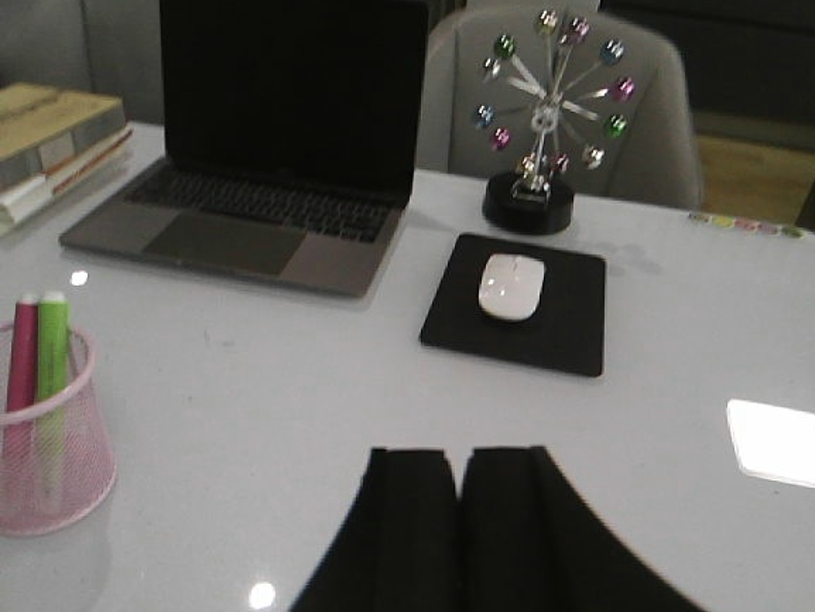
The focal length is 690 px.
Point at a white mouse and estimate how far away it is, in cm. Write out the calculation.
Position in the image: (513, 276)
Endpoints: (482, 280), (540, 293)
Size in the image = √((540 - 482)² + (293 - 280)²) = 59 px
Real size ≈ 5.6 cm
Distance = focal length · real size / size in the image = 690 · 5.6 / 59 = 65.5 cm
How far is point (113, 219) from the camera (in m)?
0.716
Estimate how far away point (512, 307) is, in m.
0.638
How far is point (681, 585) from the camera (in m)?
0.439
